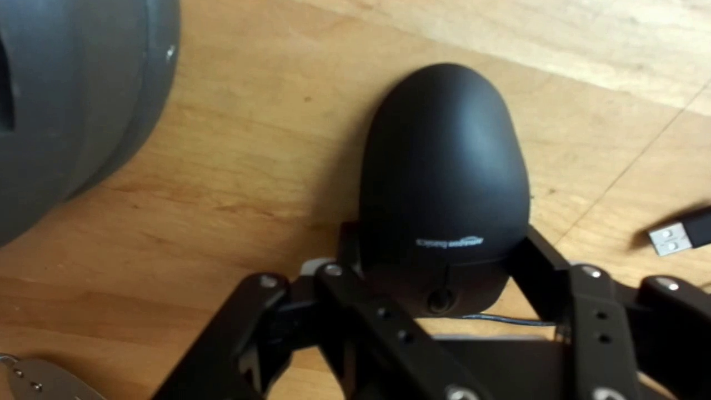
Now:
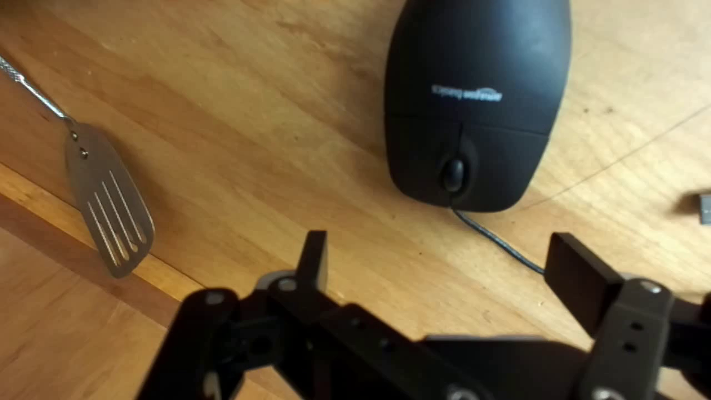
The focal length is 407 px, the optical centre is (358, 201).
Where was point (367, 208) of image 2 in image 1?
hidden
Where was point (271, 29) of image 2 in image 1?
[212, 215]
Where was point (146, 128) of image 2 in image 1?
[101, 337]
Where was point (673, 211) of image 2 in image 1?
[631, 248]
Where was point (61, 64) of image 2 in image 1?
out of view
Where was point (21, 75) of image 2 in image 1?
out of view
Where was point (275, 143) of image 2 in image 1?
hidden
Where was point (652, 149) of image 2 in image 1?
[598, 209]
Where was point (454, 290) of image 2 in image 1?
hidden
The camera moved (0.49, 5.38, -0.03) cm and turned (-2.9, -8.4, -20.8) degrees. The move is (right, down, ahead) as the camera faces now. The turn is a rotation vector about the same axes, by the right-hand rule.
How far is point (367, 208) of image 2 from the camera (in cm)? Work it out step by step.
In image 1: hidden, so can't triangulate
Estimated depth ≈ 20.8 cm
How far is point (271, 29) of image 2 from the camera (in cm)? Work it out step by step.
In image 1: (212, 215)
Lens distortion: small
Without the rotation = (212, 215) rotated by (2.9, 8.4, 20.8) degrees = (283, 154)
Shift in y = 154 − 29 = 125 px
Pixels from centre = 154 − 201 = -47 px
Depth = (focal length × move down − pixels from centre × move ahead) / shift = (407 × 5.38 − (-47) × (-0.03)) / 125 = (2189.66 − 1.41) / 125 = 2188.25 / 125 = 17.5 cm
